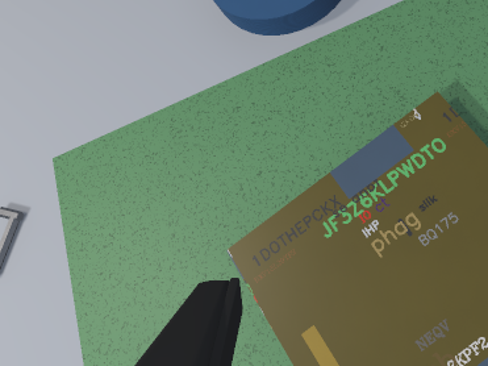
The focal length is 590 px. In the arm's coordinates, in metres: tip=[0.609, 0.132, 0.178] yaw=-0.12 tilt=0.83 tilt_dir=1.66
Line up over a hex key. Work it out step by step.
Hex key: at (5, 238)
Where the gripper would land if lowered straight down: (456, 328)
Gap right in the picture ≈ -0.317 m
Gap up in the picture ≈ 0.066 m
Picture right, in the arm's axes = (cos(yaw), sin(yaw)) = (cos(-0.12), sin(-0.12)) = (0.993, -0.120)
Picture up, in the arm's axes = (-sin(yaw), cos(yaw)) = (0.120, 0.993)
Move = gap right × picture right + gap up × picture up = -0.317 × (0.993, -0.120) + 0.066 × (0.120, 0.993) = (-0.307, 0.104) m
Target = tip + move = (0.609, 0.132) + (-0.307, 0.104) = (0.302, 0.236) m
Length of the move = √((-0.307)² + 0.104²) = 0.324 m
Lined up already (within 0.02 m)? 0.324 ≥ 0.02, so no
